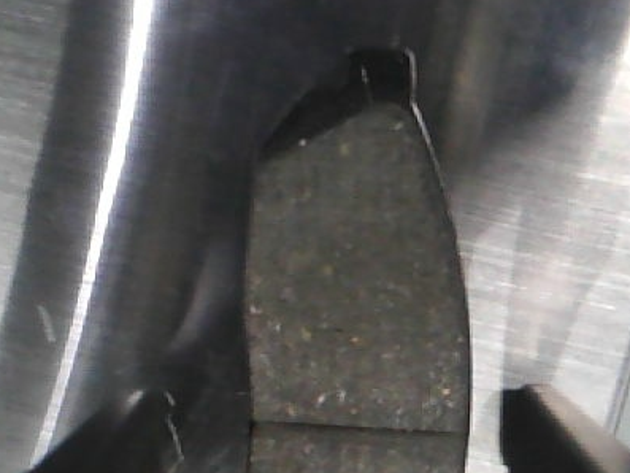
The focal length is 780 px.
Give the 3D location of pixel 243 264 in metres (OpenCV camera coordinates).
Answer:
(-0.011, 0.004, 0.125)

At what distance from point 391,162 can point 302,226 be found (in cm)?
1.6

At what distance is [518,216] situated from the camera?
12.5cm

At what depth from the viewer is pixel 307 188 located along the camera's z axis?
0.117 m

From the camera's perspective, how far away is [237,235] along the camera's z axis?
5.14 inches

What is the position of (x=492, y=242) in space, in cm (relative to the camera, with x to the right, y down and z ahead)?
(2.9, 0.1, 12.6)

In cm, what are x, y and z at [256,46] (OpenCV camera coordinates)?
(-0.9, -3.0, 12.5)

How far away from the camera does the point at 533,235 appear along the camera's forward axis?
0.125 meters

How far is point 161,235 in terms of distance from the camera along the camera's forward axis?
0.432ft

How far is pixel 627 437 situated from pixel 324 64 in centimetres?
8.6

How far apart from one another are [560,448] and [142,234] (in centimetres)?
7.4

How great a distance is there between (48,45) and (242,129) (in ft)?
0.109

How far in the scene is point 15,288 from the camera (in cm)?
13.4

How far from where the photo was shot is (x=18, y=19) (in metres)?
0.127

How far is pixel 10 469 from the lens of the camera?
14.1 cm

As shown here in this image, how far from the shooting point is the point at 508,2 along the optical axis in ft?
0.399

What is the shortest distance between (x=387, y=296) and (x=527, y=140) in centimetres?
3.3
